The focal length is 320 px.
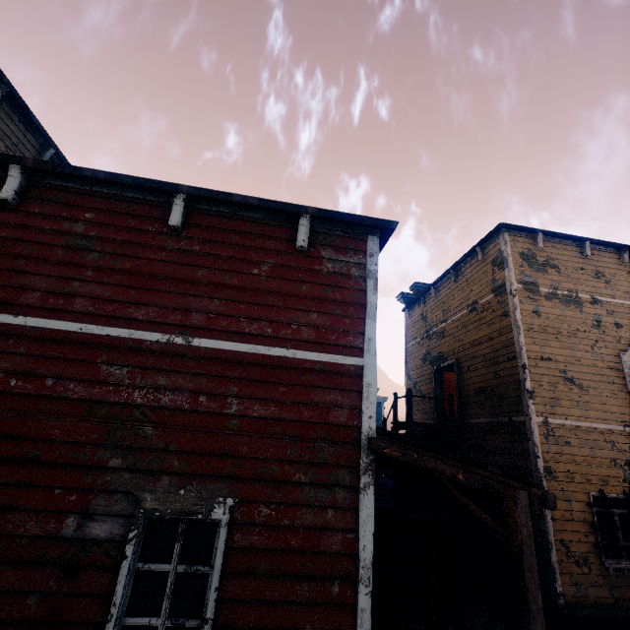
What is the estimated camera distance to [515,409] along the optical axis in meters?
9.01

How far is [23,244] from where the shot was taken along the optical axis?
159 inches

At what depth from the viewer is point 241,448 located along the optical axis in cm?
358

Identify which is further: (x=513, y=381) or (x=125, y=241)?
(x=513, y=381)

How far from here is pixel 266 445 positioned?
3.63 meters

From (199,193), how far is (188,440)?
127 inches

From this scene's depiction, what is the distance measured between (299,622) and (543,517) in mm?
7518

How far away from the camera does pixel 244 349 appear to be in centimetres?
397

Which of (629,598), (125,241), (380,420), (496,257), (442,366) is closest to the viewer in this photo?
(125,241)

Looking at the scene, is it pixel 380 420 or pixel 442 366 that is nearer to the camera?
pixel 442 366

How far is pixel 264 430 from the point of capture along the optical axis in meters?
3.70

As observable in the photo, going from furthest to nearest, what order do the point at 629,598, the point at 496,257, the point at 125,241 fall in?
the point at 496,257, the point at 629,598, the point at 125,241

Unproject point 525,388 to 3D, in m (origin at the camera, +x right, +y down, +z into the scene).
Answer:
(5.83, 2.03, 8.73)

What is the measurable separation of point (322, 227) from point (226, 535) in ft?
13.3

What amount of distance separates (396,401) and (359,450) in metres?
9.64

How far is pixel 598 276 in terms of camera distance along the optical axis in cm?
1050

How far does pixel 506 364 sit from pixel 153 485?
32.2ft

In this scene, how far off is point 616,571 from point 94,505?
36.5 ft

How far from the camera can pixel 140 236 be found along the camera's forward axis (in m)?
4.29

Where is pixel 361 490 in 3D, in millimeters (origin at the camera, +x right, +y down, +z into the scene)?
(535, 2009, 3602)

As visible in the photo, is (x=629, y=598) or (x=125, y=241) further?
(x=629, y=598)

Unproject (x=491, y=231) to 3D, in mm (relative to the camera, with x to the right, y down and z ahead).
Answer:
(6048, -2847, 10781)

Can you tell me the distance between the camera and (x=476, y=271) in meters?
11.7
